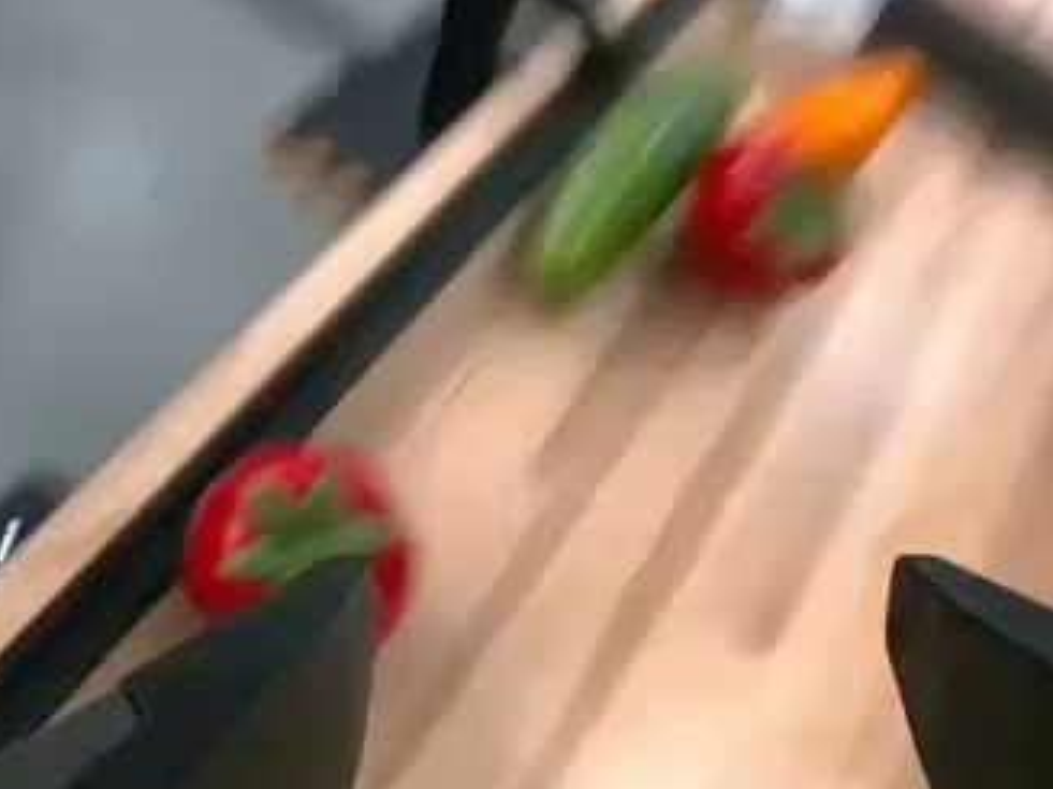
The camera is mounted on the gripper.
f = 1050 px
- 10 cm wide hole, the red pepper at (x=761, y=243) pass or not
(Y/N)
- Y
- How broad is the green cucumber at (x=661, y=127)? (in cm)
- ~4.1 cm
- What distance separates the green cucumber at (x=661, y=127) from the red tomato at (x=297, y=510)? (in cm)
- ~23.5 cm
